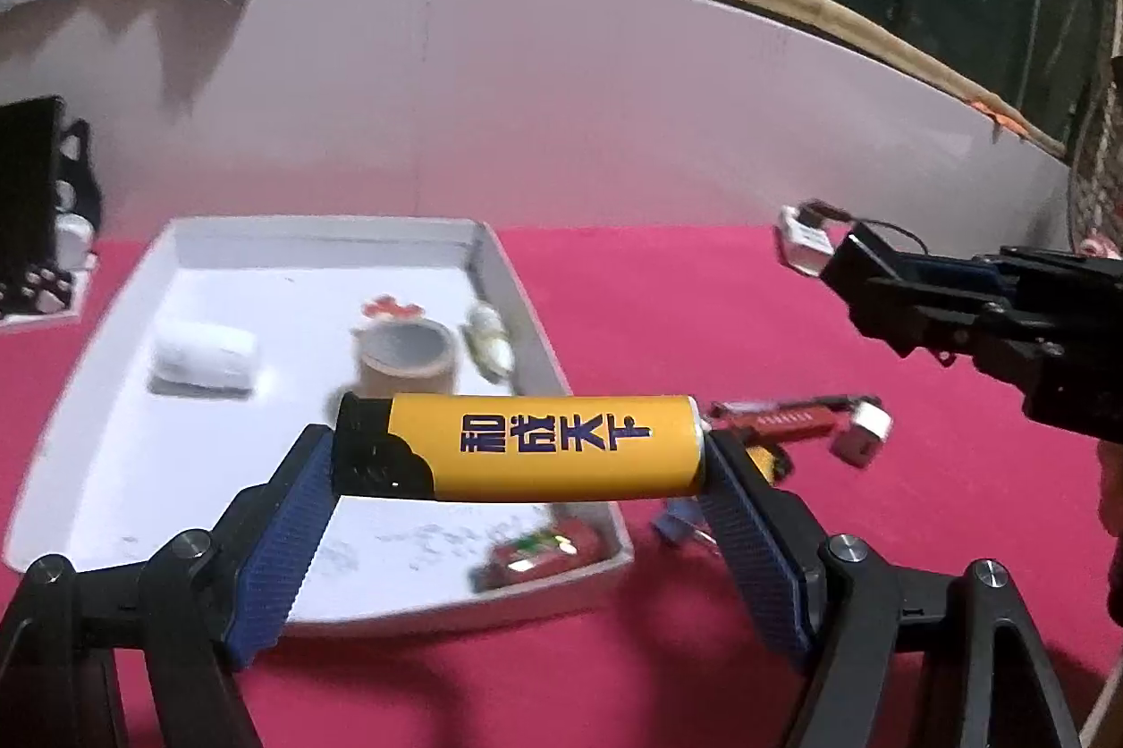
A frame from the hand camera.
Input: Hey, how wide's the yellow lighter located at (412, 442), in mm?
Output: 22 millimeters
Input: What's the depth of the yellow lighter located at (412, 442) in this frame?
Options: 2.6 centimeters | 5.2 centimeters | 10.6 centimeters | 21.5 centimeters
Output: 10.6 centimeters
